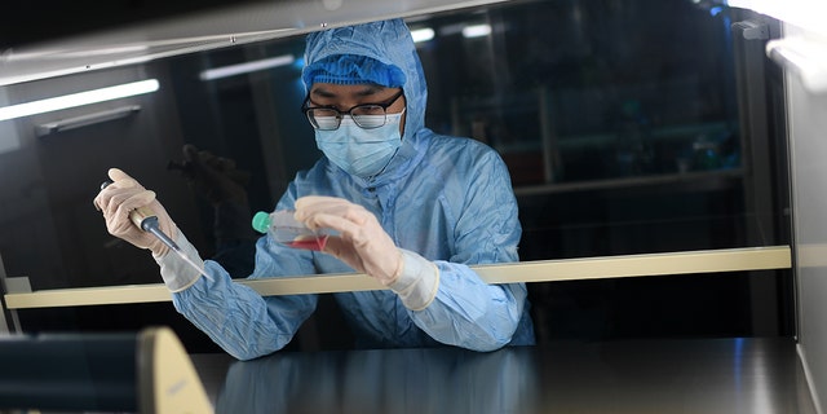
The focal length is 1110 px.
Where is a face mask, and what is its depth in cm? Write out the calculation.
Position in the image: (361, 145)
Opposite edges: (319, 149), (401, 141)
Span in pixels = sqrt((401 - 319)**2 + (149 - 141)**2) = 82 px
Real span ~ 11.4 cm
Distance from the camera = focal length * real span / span in pixels = 1110 * 11.4 / 82 = 154.3 cm
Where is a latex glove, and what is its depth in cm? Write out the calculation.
Position in the image: (353, 236)
Opposite edges: (303, 197), (399, 273)
Span in pixels = sqrt((399 - 303)**2 + (273 - 197)**2) = 122 px
Real span ~ 15.2 cm
Distance from the camera = focal length * real span / span in pixels = 1110 * 15.2 / 122 = 138.3 cm
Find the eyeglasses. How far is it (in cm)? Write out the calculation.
Position in the image: (354, 113)
Opposite edges: (305, 115), (398, 98)
Span in pixels = sqrt((398 - 305)**2 + (115 - 98)**2) = 95 px
Real span ~ 13.0 cm
Distance from the camera = focal length * real span / span in pixels = 1110 * 13.0 / 95 = 151.9 cm
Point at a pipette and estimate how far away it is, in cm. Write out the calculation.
Position in the image: (154, 228)
Opposite edges: (104, 181), (211, 280)
Span in pixels = sqrt((211 - 104)**2 + (280 - 181)**2) = 146 px
Real span ~ 20.2 cm
Distance from the camera = focal length * real span / span in pixels = 1110 * 20.2 / 146 = 153.6 cm
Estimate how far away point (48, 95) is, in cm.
172.7
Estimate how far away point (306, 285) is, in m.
1.637
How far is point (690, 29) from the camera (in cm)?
156.3
